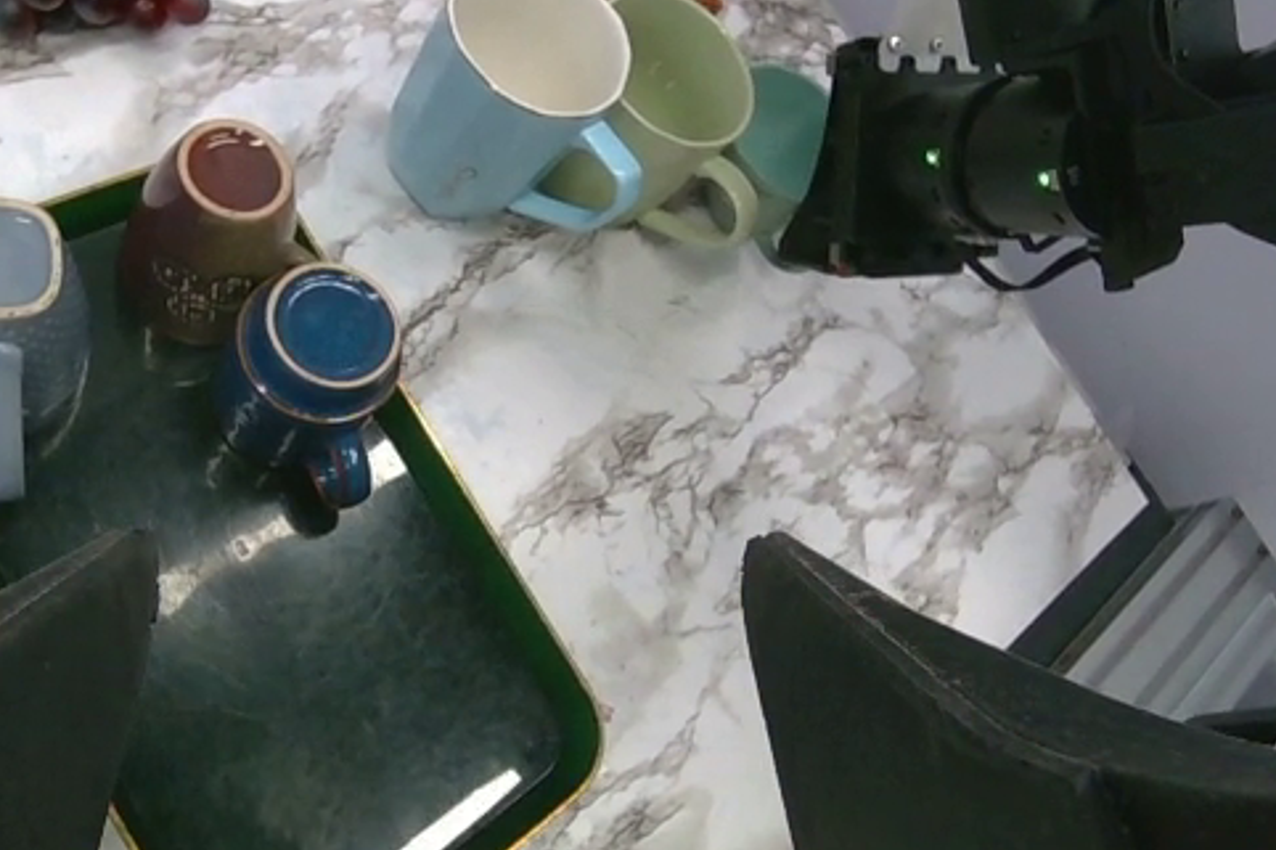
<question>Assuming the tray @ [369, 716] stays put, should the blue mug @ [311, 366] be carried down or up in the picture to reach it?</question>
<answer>Down</answer>
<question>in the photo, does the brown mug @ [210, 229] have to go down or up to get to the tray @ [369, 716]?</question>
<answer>Down</answer>
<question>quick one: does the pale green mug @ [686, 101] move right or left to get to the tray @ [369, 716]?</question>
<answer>Left</answer>
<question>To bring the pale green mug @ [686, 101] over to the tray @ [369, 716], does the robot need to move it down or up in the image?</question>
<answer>Down</answer>
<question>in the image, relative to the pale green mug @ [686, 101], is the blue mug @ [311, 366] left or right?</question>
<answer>Left</answer>
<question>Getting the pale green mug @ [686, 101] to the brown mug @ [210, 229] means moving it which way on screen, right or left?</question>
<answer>Left</answer>
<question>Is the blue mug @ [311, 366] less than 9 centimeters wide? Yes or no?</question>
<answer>Yes</answer>
